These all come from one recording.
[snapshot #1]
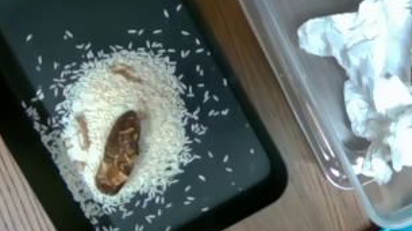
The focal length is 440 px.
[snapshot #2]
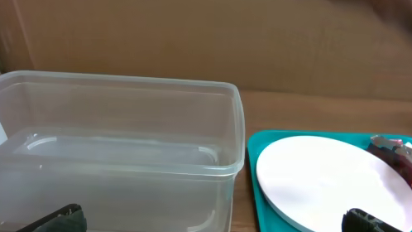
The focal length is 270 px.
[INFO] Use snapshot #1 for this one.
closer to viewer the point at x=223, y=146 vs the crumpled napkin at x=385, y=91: The crumpled napkin at x=385, y=91.
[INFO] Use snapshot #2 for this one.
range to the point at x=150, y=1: 53.6 centimetres.
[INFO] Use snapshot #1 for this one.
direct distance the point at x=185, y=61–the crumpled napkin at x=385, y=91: 16.6 centimetres.
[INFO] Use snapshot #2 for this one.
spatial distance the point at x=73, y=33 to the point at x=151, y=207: 46.3 centimetres.
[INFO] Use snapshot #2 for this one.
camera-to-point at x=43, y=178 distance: 24.4 centimetres.
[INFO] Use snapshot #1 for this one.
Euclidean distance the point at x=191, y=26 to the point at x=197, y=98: 6.2 centimetres.
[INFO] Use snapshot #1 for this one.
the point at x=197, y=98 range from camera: 38.2 centimetres.
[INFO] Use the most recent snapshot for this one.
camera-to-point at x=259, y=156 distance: 39.3 centimetres.
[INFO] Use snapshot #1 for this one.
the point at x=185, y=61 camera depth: 37.9 centimetres.
